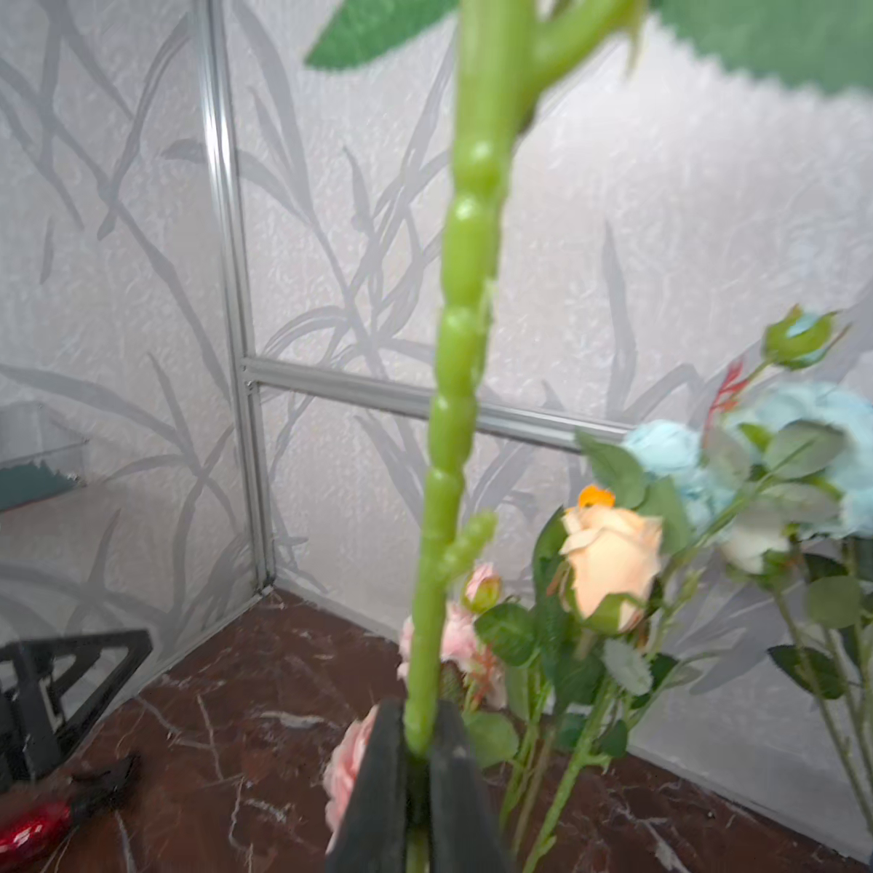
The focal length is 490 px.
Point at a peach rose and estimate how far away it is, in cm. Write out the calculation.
Position in the image: (611, 547)
Edge pixels: (569, 561), (660, 561)
Size in the image = 660 - 569 = 91 px
Physical size ~ 4.1 cm
Depth = focal length * physical size / size in the image = 490 * 4.1 / 91 = 22.1 cm
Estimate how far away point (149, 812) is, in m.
0.558
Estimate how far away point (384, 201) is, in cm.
64.3
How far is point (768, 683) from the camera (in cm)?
55.3
